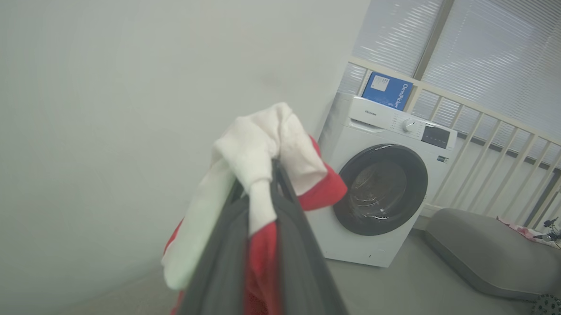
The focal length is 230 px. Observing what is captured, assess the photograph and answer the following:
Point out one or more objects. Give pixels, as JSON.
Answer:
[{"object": "blue box", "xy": [387, 90]}, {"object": "pale railing", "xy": [490, 114]}, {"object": "white front-loading washing machine", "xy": [385, 186]}, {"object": "grey floor", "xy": [395, 295]}]

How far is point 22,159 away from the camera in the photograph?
1.053 feet

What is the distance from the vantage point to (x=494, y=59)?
4.741 feet

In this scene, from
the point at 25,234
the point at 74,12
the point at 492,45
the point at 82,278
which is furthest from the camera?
the point at 492,45

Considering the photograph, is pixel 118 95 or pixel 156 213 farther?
pixel 156 213

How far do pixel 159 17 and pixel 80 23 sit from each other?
0.15 meters

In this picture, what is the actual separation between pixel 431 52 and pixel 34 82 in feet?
5.70

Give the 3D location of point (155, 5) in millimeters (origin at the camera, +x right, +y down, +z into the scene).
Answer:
(-240, -293, 416)

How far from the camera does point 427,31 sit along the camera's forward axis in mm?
1356

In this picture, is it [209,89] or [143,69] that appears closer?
[143,69]

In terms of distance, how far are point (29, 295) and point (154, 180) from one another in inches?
12.10

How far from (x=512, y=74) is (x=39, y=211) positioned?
2.32 meters

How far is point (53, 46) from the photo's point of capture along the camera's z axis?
0.30 metres

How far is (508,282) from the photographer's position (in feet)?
3.30

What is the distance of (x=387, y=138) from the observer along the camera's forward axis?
0.84m

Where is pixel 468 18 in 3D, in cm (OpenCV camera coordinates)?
(113.0, -83.6, 134.5)

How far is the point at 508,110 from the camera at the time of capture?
1.55 m

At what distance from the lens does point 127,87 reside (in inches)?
16.32
